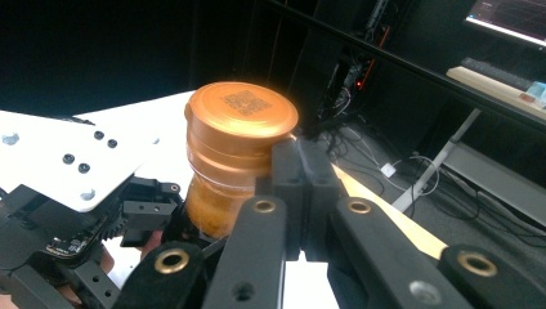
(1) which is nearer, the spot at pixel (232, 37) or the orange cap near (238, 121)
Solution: orange cap near (238, 121)
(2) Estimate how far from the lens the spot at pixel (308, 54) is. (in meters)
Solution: 1.32
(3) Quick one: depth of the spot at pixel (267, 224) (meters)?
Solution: 0.06
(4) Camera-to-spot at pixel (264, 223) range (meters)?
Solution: 0.06
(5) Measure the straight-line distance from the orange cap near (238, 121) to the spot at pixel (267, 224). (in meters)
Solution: 0.04
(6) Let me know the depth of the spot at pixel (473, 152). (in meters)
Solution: 1.37
